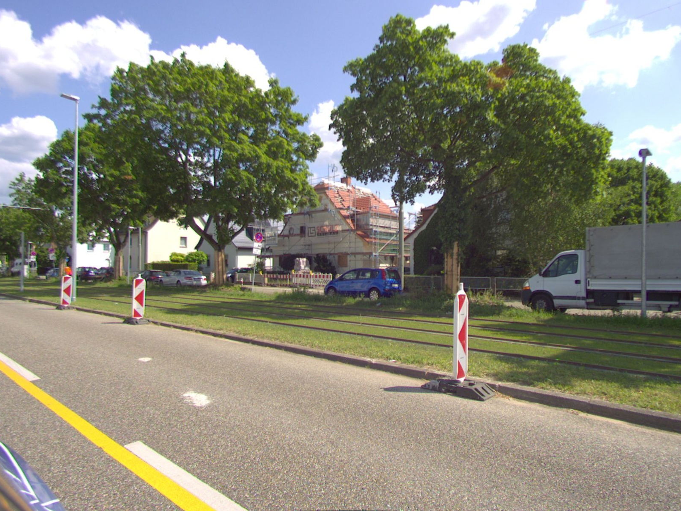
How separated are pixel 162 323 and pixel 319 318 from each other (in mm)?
4373

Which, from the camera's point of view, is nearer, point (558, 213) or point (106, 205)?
point (558, 213)

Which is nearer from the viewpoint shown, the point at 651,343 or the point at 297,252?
the point at 651,343

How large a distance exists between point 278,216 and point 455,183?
16.2 meters

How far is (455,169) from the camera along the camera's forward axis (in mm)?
15847

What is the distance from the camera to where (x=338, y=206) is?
3984 centimetres

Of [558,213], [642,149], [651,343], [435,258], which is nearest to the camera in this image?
[651,343]

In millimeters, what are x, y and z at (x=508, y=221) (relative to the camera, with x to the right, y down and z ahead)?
(9532, -1890, 23725)

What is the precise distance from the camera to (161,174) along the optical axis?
82.1 feet

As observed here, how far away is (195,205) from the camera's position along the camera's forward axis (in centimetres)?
2668

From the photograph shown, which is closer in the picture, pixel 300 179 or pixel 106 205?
pixel 300 179

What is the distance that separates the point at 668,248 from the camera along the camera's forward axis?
38.3ft

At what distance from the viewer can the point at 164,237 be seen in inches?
2475

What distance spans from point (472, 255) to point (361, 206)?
17.0 m

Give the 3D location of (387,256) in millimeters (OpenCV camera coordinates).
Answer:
(4141, 111, 37324)

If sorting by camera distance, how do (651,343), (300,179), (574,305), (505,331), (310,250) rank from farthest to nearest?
(310,250) > (300,179) > (574,305) > (505,331) > (651,343)

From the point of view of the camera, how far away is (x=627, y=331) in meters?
9.87

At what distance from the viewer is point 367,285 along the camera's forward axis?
1911 centimetres

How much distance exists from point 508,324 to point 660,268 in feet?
15.5

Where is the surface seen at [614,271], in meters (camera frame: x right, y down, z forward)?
(8.24, 0.46, 12.52)

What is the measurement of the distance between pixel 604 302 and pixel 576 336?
4511 mm

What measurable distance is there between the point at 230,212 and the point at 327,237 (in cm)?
1219

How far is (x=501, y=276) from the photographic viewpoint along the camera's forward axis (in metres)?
25.3
